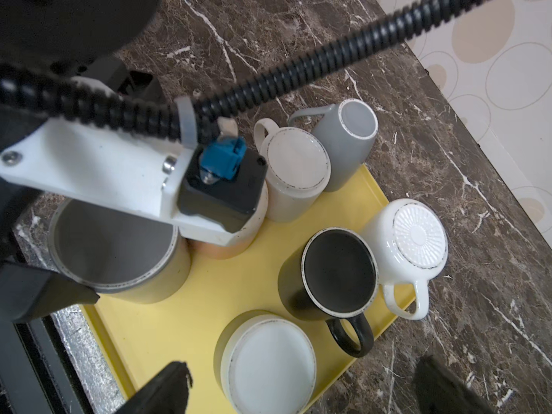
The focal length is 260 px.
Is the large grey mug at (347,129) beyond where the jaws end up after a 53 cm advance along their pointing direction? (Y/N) N
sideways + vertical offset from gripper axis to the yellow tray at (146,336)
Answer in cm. left by 15.3 cm, down by 11.9 cm
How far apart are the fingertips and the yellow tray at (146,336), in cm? 22.9 cm
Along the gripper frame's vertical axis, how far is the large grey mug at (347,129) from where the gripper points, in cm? up by 4.8 cm
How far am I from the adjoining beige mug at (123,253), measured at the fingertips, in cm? 14.7 cm
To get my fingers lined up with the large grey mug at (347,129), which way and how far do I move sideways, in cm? right by 5.3 cm
